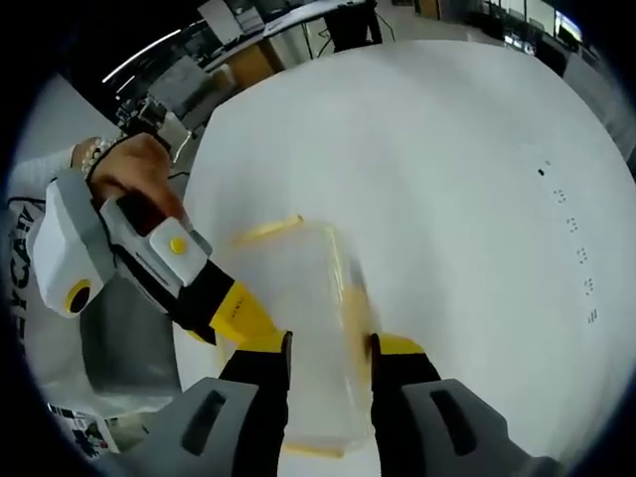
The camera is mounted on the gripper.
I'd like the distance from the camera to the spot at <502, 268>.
About 155 millimeters.
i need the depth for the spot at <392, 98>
The camera is 270 millimeters from the spot at <392, 98>.
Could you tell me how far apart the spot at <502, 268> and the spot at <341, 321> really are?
My estimate is 172 millimeters.
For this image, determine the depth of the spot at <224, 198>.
Approximately 301 millimeters.
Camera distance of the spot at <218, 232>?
That's 281 millimeters.
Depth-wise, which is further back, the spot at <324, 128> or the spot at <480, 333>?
The spot at <324, 128> is deeper.
